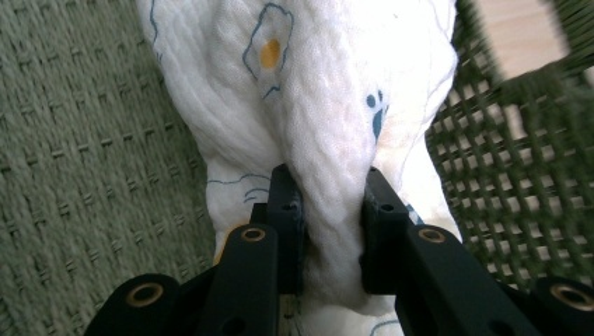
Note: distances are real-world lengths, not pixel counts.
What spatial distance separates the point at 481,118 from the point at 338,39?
0.14 m

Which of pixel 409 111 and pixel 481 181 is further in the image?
pixel 481 181

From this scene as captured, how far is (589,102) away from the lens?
4.90 inches

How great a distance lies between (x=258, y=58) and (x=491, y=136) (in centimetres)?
14.8

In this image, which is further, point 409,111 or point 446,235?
point 409,111

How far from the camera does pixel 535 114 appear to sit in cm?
14.4

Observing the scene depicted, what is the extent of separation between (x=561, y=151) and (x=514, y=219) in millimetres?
51

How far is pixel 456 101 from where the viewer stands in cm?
18.3

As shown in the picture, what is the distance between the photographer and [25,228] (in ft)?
0.45

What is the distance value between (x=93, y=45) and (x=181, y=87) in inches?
3.87

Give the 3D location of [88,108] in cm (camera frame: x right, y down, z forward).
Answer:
(-10.5, -3.0, 15.2)

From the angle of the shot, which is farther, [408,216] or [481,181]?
[481,181]

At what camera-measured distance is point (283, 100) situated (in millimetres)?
81

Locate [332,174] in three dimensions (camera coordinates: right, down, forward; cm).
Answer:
(1.0, 0.2, 8.0)

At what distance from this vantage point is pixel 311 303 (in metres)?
0.09

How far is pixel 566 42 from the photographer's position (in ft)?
0.40

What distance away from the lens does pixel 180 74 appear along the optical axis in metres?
0.10
